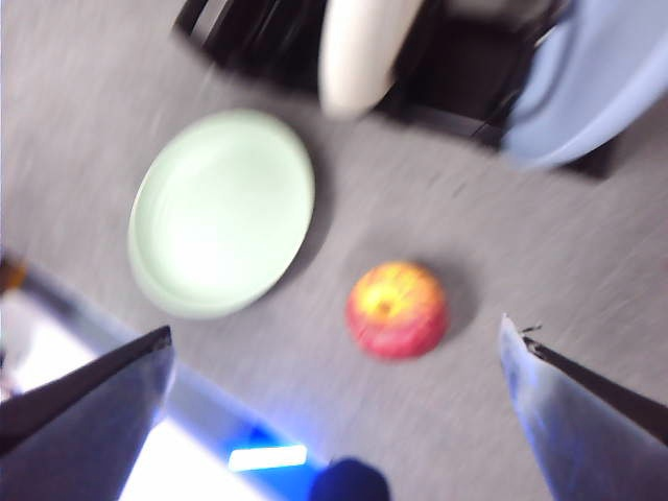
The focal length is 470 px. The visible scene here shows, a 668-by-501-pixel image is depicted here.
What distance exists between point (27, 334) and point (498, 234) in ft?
1.65

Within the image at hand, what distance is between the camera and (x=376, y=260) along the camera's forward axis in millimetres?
408

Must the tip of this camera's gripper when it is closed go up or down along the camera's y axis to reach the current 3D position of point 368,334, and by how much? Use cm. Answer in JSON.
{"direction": "down", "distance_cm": 3.4}

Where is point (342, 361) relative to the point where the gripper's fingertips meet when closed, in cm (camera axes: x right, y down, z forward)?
(0.1, 6.9, 26.1)

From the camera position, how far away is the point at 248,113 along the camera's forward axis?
499mm

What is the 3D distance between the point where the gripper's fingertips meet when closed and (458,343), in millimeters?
255

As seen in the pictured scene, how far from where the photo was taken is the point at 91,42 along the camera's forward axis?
619mm

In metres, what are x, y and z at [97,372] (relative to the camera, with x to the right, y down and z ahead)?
(-0.051, 0.026, 0.098)

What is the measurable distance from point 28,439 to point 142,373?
3.3 cm

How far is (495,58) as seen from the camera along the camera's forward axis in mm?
412

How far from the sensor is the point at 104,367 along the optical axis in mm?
100

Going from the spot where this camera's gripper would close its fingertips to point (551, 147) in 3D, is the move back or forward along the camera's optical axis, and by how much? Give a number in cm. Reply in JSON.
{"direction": "forward", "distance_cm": 15.9}

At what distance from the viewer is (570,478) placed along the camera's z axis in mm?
100

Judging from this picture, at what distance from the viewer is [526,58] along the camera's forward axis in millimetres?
361

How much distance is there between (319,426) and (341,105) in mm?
254

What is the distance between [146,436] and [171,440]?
14.13 inches

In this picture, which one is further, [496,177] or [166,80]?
[166,80]

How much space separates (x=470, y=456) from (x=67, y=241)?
47.7 cm

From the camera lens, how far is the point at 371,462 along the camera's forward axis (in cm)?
36.6

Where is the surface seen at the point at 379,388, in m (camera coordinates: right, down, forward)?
(0.030, 0.113, 0.379)

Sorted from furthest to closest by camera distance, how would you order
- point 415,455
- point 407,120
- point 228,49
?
point 228,49
point 407,120
point 415,455

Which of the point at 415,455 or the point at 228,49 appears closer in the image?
the point at 415,455

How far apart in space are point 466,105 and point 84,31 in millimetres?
531

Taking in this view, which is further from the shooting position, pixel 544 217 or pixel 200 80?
pixel 200 80

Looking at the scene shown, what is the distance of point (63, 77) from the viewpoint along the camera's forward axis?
24.39 inches

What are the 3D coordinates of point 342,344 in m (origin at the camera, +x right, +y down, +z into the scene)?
(0.000, 0.081, 0.398)

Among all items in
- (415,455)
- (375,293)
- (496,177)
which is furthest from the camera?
(496,177)
